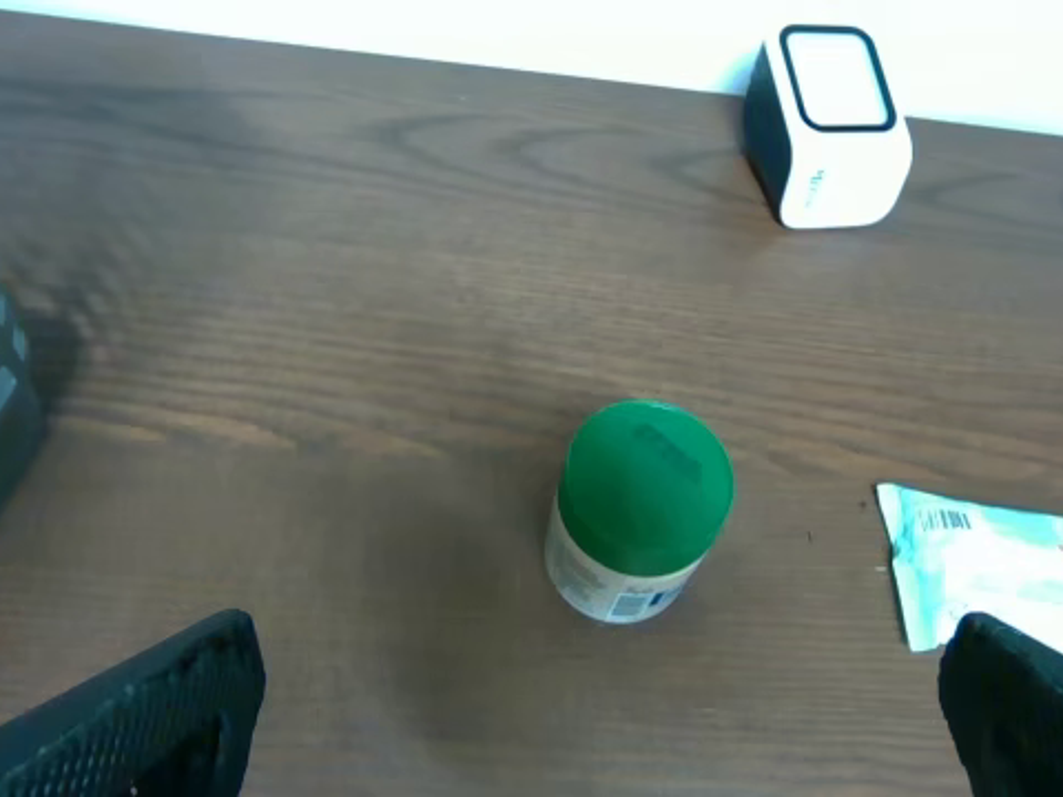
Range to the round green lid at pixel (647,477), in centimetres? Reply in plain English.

From where the picture was taken, the round green lid at pixel (647,477) is about 27.0 cm away.

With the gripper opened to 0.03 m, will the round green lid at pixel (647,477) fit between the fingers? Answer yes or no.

no

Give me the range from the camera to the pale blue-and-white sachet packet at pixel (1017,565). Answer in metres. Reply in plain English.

The z-distance from the camera to the pale blue-and-white sachet packet at pixel (1017,565) is 0.344 m.

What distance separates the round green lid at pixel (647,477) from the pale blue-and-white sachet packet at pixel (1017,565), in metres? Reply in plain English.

The Euclidean distance from the round green lid at pixel (647,477) to the pale blue-and-white sachet packet at pixel (1017,565) measures 0.205 m.

